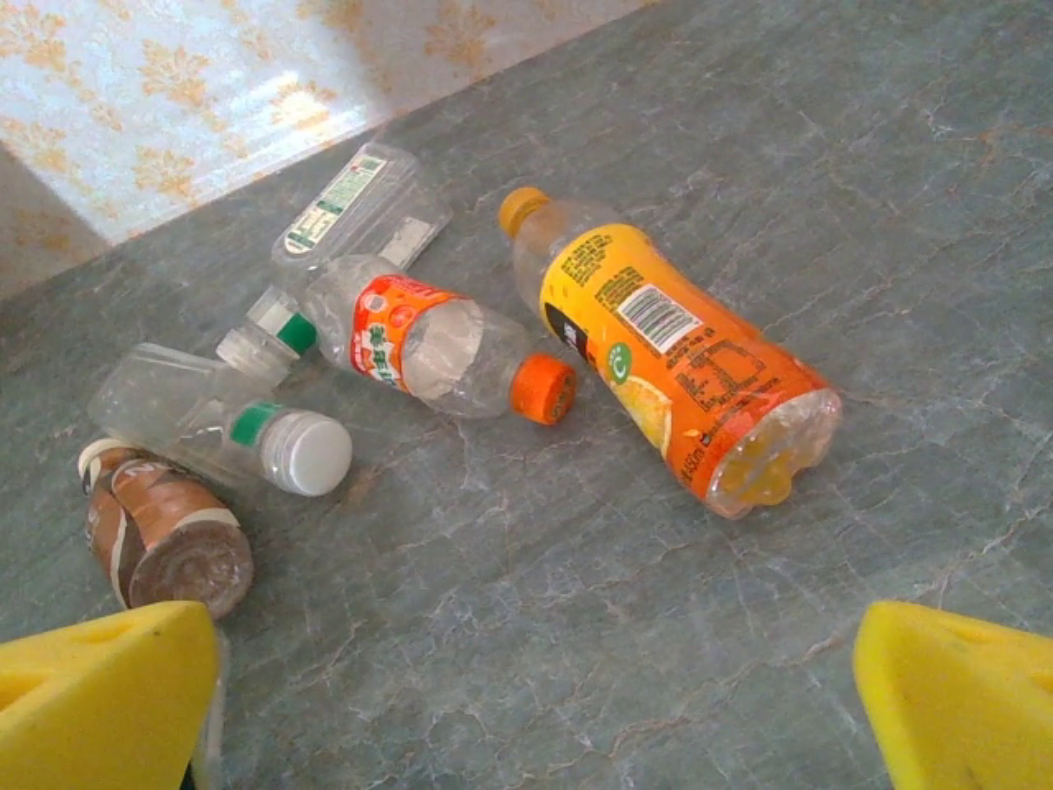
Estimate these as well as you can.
**Could you estimate how far the white-capped bottle at pixel <222, 428> is from the camera? Give it in centimetres. Answer in a sentence.**
Measured from the camera, the white-capped bottle at pixel <222, 428> is 32.3 centimetres away.

**How wide does the hand have to open to take the white-capped bottle at pixel <222, 428>? Give it in centimetres. Answer in a sentence.**
The physical width of the white-capped bottle at pixel <222, 428> comes out to 5.8 centimetres.

**In three-dimensional space, how far apart are the brown-wrapped bottle at pixel <165, 535> and the crumpled red-labelled bottle at pixel <443, 338>? Give it in centimetres. Answer in a sentence.**
Going straight from the brown-wrapped bottle at pixel <165, 535> to the crumpled red-labelled bottle at pixel <443, 338> covers 14.9 centimetres.

**what depth is the crumpled red-labelled bottle at pixel <443, 338> at
Give it in centimetres. Answer in a sentence.**
Relative to the camera, the crumpled red-labelled bottle at pixel <443, 338> sits at a depth of 30.3 centimetres.

**Compute the depth of the brown-wrapped bottle at pixel <165, 535> in camera coordinates. Give it in centimetres. Answer in a sentence.**
From the lens, the brown-wrapped bottle at pixel <165, 535> is about 27.7 centimetres away.

**Not the pixel distance, the real one: how far is the orange-labelled bottle at pixel <683, 354> from the white-capped bottle at pixel <222, 428>? Give it in centimetres. Answer in a sentence.**
The actual distance between the orange-labelled bottle at pixel <683, 354> and the white-capped bottle at pixel <222, 428> is close to 23.2 centimetres.

